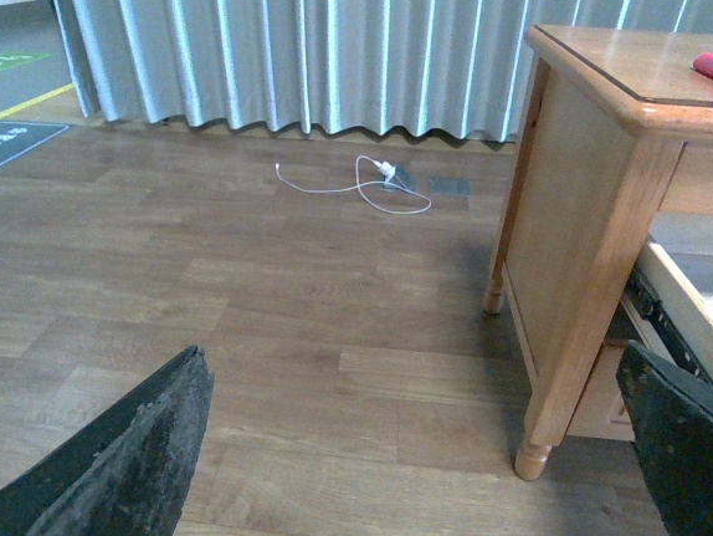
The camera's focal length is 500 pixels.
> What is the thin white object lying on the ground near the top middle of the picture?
It is a white cable with a plug.
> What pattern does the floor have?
Brownish wood-grain planks
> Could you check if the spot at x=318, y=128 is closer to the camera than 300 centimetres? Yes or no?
Yes
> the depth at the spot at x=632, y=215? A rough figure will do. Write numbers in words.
Forty-three centimetres
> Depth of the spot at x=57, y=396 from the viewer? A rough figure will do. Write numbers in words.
Seventy-eight centimetres
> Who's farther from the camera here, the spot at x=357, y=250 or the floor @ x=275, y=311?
The spot at x=357, y=250
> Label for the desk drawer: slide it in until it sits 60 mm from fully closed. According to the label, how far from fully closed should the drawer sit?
60 mm
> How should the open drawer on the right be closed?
Push its front in gently and evenly
